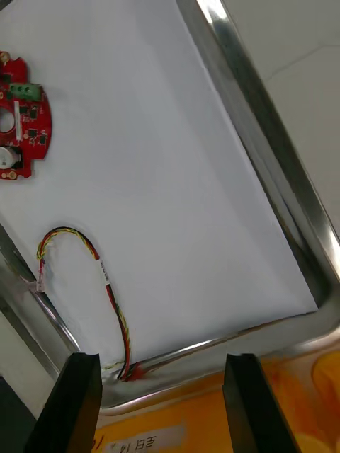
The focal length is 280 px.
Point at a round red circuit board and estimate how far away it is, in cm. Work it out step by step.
Pixel: (31, 132)
Edge pixels: (25, 63), (25, 177)
Span in the image = 177 − 63 = 114 px
Real span ≈ 8.3 cm
Distance from the camera = focal length × real span ÷ span in the image = 280 × 8.3 ÷ 114 = 20.4 cm
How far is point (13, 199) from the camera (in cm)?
23.6
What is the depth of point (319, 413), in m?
0.215
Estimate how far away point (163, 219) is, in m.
0.218
